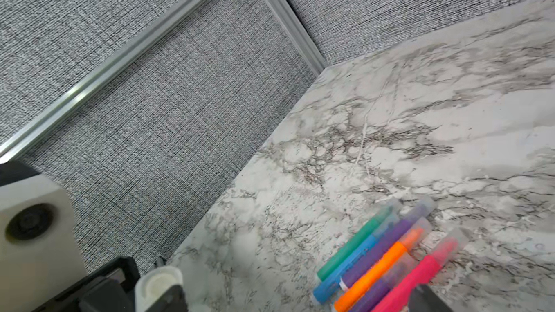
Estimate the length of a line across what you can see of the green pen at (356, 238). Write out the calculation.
Real size ~ 12.8 cm
Opposite edges: (317, 275), (398, 201)
Size in the image = sqrt((398 - 317)**2 + (275 - 201)**2) = 110 px
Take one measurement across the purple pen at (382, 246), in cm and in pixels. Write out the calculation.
Real size ~ 13.2 cm
Opposite edges: (342, 287), (431, 199)
Size in the image = sqrt((431 - 342)**2 + (287 - 199)**2) = 125 px
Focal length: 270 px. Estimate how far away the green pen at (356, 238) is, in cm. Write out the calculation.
Distance = focal length * real size / size in the image = 270 * 12.8 / 110 = 31.4 cm
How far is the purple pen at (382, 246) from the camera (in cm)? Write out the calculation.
Distance = focal length * real size / size in the image = 270 * 13.2 / 125 = 28.5 cm
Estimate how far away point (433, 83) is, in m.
0.461
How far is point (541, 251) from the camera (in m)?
0.216
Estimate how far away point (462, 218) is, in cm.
27.6
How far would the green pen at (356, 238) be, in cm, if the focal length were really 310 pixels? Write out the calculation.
Distance = focal length * real size / size in the image = 310 * 12.8 / 110 = 36.1 cm
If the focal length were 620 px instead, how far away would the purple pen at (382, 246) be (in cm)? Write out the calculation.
Distance = focal length * real size / size in the image = 620 * 13.2 / 125 = 65.5 cm
